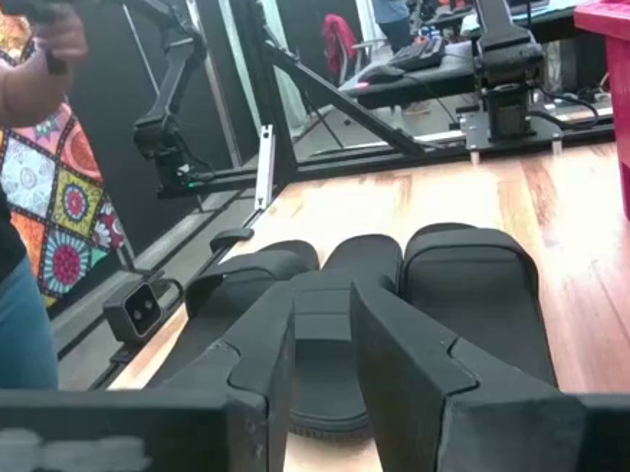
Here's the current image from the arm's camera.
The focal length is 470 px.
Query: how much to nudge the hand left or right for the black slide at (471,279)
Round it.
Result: right 14 cm
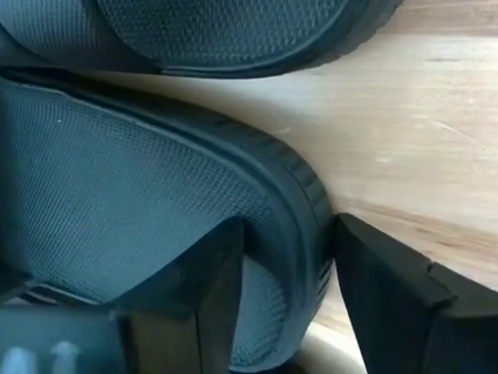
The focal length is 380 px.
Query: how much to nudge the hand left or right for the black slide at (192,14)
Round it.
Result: left 2 cm
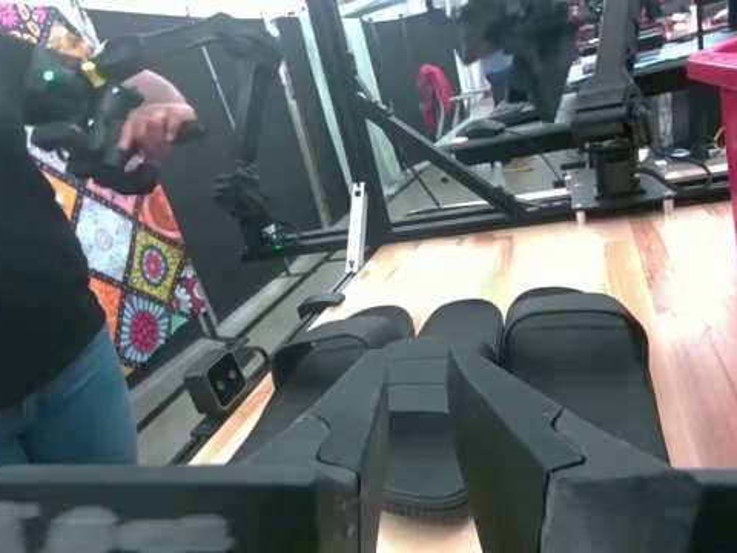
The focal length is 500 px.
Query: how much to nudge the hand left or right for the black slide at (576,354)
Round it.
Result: right 13 cm
